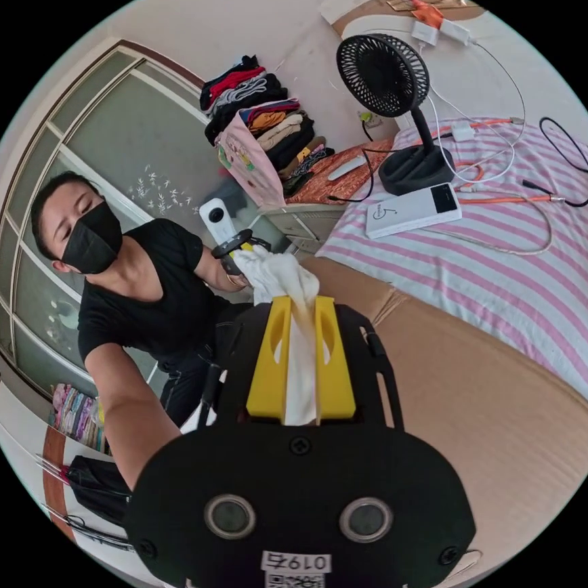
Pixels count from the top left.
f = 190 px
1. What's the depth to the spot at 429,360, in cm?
The depth is 25.3 cm.
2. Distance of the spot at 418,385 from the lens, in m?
The depth is 0.244 m.
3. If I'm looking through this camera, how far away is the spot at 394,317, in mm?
That's 333 mm.
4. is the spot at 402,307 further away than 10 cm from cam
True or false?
True.
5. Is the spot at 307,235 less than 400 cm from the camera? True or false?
True.
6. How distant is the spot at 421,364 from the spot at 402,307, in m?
Best guess: 0.115 m.
